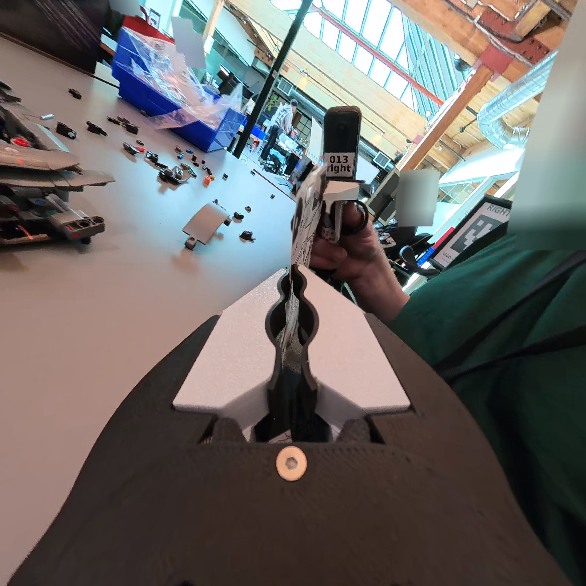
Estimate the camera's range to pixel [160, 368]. approximately 74 mm
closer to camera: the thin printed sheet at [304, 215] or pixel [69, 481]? pixel [69, 481]
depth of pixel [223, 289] approximately 213 mm
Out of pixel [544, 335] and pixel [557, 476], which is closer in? pixel [557, 476]
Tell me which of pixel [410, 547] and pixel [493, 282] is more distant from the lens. pixel [493, 282]
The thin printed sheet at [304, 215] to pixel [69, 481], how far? approximately 155 mm
